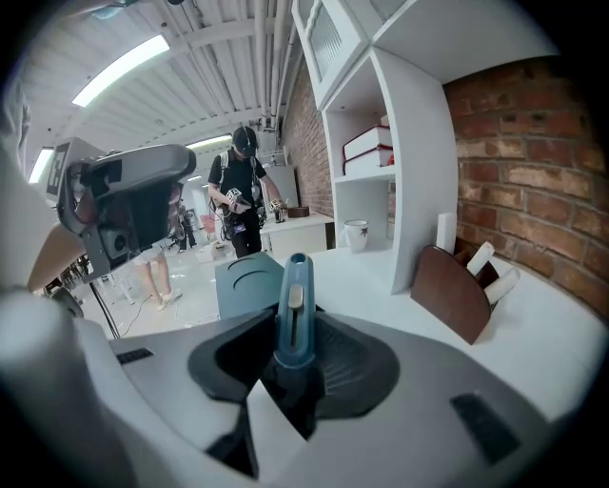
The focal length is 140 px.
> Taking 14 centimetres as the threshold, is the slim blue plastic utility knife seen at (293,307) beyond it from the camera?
no
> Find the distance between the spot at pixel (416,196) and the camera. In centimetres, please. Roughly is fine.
Close to 21 centimetres.
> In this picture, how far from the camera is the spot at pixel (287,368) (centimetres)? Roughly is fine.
Estimated at 9 centimetres.
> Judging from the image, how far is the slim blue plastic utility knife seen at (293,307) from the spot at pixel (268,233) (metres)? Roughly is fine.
1.05 metres or so.
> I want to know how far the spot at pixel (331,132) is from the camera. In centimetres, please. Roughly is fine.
39 centimetres or so.
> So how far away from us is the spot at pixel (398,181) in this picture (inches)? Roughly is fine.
8 inches, roughly.
